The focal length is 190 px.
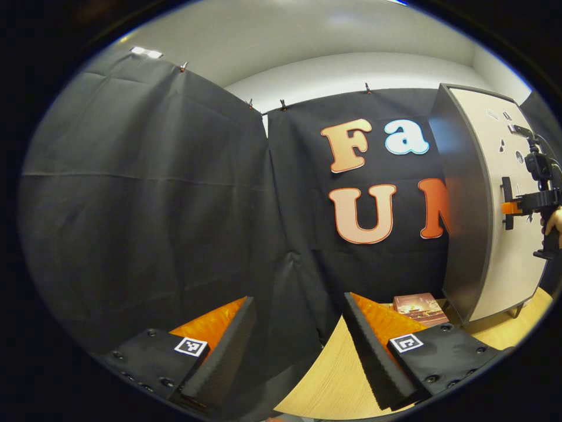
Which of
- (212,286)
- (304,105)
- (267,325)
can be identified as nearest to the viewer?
(212,286)

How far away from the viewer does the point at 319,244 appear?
0.99 meters

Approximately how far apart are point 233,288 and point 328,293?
604 mm

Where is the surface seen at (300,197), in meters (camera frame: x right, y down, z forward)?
(0.104, -0.086, 1.019)

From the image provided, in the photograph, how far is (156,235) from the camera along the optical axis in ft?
1.48

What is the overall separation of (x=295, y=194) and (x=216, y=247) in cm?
55.3

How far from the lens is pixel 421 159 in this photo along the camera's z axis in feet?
2.30

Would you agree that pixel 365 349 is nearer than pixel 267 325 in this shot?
Yes

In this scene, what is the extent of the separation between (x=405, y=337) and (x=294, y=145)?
43.84 inches

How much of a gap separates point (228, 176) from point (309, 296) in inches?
33.49

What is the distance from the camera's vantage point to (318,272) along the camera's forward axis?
3.249 ft

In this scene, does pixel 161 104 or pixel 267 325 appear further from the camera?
pixel 267 325

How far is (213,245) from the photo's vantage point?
2.063ft

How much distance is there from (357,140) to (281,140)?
0.45 meters

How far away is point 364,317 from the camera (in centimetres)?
9.8

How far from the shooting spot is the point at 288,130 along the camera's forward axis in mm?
1056

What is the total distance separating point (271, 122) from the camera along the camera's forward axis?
110.0 cm

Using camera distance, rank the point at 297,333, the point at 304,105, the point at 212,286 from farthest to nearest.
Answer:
1. the point at 304,105
2. the point at 297,333
3. the point at 212,286

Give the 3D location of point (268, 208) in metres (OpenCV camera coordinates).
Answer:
(-0.062, -0.015, 0.959)

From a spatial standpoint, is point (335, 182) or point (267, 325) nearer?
point (267, 325)

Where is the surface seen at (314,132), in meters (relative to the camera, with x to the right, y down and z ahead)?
(0.187, -0.527, 1.001)

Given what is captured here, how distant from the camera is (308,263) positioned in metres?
0.98

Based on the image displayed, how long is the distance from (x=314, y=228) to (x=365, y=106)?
34.48 inches
